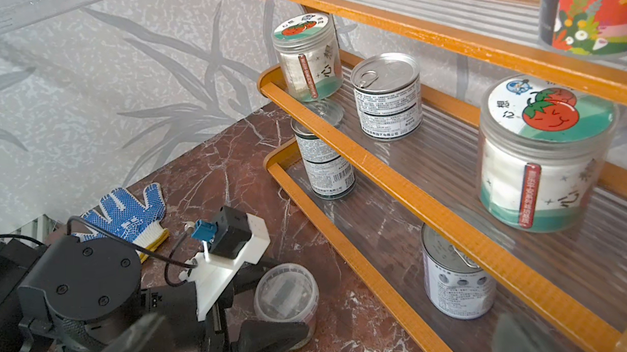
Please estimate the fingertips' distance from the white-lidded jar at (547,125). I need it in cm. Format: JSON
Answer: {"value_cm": 20.4}
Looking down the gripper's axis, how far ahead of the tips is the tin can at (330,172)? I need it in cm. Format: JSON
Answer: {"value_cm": 35.3}
